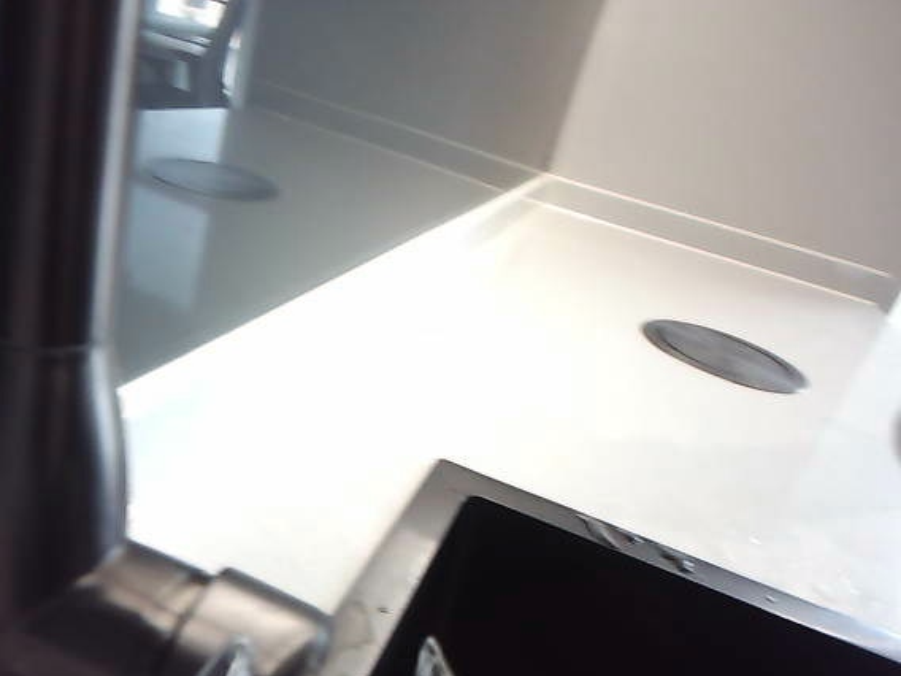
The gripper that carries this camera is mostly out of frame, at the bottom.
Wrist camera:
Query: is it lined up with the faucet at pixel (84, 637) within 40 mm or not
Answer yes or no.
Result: no
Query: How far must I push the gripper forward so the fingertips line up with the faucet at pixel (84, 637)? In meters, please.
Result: 0.046 m
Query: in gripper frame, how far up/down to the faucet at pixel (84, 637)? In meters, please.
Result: 0.047 m down
